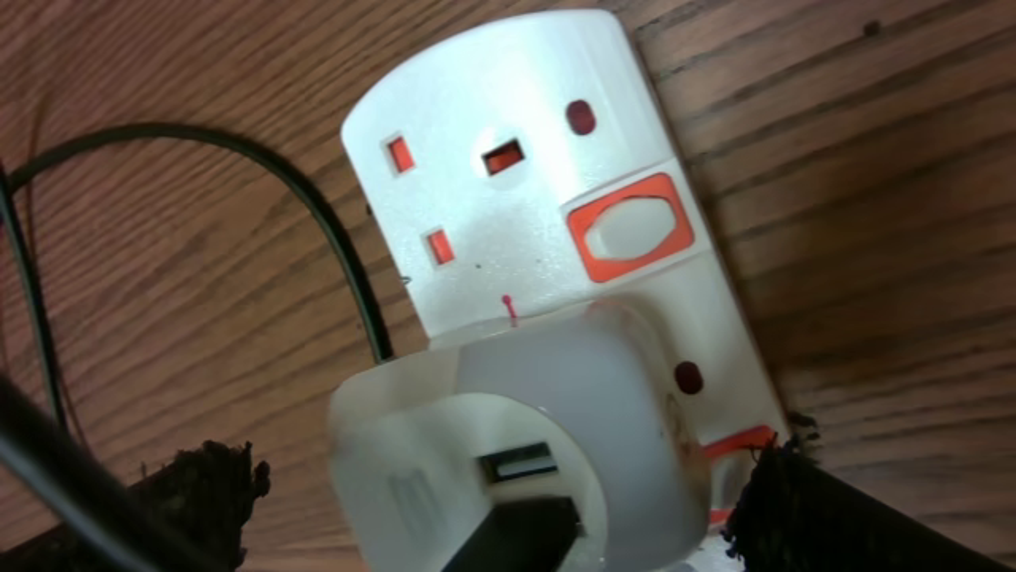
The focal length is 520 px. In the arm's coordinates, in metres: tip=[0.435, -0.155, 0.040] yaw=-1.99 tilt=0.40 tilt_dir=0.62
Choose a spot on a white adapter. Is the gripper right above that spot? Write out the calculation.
White adapter: at (505, 140)
Spot straight below the gripper: (502, 472)
Error right in the image: about -0.008 m
Error up in the image: about 0.060 m
Image right, in the arm's axes = (cos(yaw), sin(yaw)) = (cos(-1.99), sin(-1.99)) = (-0.407, -0.913)
Image up, in the arm's axes = (-sin(yaw), cos(yaw)) = (0.913, -0.407)
Move = error right * image right + error up * image up = -0.008 * (-0.407, -0.913) + 0.060 * (0.913, -0.407) = (0.058, -0.017) m
New position = tip + move = (0.435, -0.155) + (0.058, -0.017) = (0.493, -0.172) m
Length of the move = sqrt(0.058^2 + (-0.017)^2) = 0.060 m
Lined up (within 0.02 m)? 0.060 >= 0.02, so no
